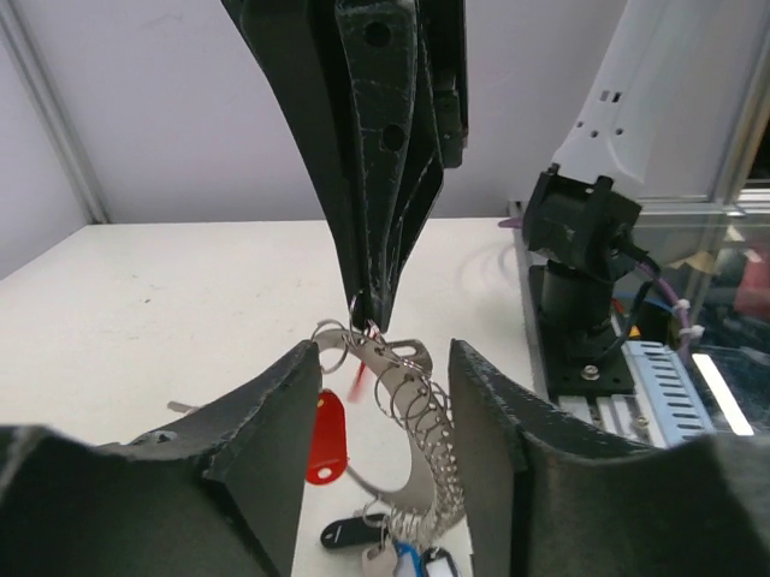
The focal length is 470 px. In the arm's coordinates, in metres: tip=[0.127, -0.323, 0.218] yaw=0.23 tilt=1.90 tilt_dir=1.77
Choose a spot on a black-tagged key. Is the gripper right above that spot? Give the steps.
Black-tagged key: pixel (345, 534)
Where the gripper would land: below the image
Gap right in the image ~ -0.046 m
Gap up in the image ~ 0.059 m
Image right, in the arm's axes = (cos(yaw), sin(yaw)) = (cos(0.23), sin(0.23)) = (0.974, 0.228)
Image up, in the arm's axes = (-sin(yaw), cos(yaw)) = (-0.228, 0.974)
Move = gap right * image right + gap up * image up = -0.046 * (0.974, 0.228) + 0.059 * (-0.228, 0.974) = (-0.058, 0.047) m
Target = tip + move = (0.127, -0.323) + (-0.058, 0.047) = (0.069, -0.276) m
Length of the move = sqrt((-0.058)**2 + 0.047**2) = 0.075 m
Lined up (within 0.02 m)? 0.075 >= 0.02, so no
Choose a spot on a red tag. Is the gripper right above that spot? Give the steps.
Red tag: pixel (327, 463)
Where the gripper would land: below the image
Gap right in the image ~ -0.035 m
Gap up in the image ~ 0.025 m
Image right, in the arm's axes = (cos(yaw), sin(yaw)) = (cos(0.23), sin(0.23)) = (0.974, 0.228)
Image up, in the arm's axes = (-sin(yaw), cos(yaw)) = (-0.228, 0.974)
Move = gap right * image right + gap up * image up = -0.035 * (0.974, 0.228) + 0.025 * (-0.228, 0.974) = (-0.040, 0.016) m
Target = tip + move = (0.127, -0.323) + (-0.040, 0.016) = (0.087, -0.307) m
Length of the move = sqrt((-0.040)**2 + 0.016**2) = 0.043 m
Lined up (within 0.02 m)? 0.043 >= 0.02, so no
